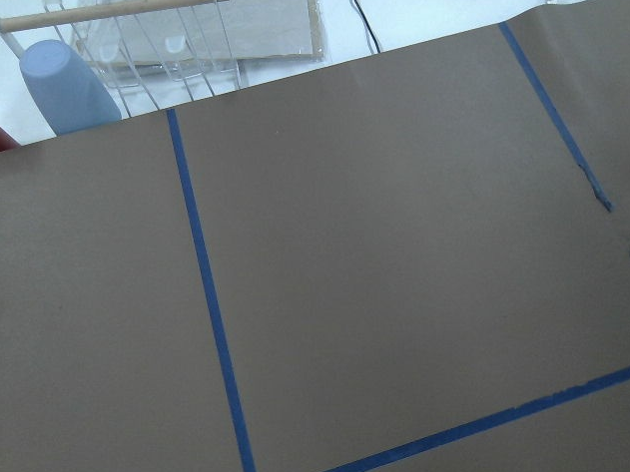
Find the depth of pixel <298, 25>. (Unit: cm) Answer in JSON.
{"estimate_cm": 67.4}

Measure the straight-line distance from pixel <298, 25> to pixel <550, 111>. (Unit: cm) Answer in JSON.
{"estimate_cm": 36.8}

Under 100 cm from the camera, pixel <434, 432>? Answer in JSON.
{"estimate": true}

